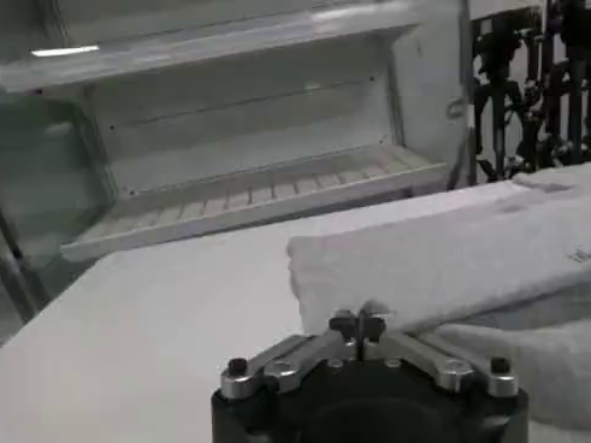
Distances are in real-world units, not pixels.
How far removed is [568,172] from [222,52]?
689 mm

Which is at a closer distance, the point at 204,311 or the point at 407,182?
the point at 204,311

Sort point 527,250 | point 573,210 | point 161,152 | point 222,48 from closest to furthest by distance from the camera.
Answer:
point 527,250
point 573,210
point 222,48
point 161,152

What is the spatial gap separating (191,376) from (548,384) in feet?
0.81

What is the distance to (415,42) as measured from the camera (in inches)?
38.82

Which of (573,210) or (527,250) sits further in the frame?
(573,210)

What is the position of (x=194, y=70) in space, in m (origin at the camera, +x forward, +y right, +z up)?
(1.197, -0.293, 0.441)

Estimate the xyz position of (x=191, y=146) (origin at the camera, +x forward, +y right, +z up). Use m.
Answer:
(1.259, -0.315, 0.231)

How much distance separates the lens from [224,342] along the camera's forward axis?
0.34m

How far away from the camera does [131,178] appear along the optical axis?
1273 mm

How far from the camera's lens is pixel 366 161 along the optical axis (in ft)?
3.71

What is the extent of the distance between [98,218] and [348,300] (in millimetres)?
971

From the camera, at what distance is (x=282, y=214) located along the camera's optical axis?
37.66 inches

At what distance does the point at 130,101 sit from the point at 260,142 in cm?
39.0

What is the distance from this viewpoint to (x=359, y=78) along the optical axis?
123.5 cm

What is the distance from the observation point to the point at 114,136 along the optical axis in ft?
4.05

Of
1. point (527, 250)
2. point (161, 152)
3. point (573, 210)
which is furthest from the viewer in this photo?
point (161, 152)

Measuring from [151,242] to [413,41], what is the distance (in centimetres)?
81.5

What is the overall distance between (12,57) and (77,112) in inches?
9.48

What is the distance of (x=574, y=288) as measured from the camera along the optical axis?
0.29m

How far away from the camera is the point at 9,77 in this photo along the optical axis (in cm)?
83.8

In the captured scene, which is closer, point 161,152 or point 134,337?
point 134,337

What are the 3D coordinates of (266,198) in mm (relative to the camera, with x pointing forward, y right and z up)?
(1001, -69, 58)
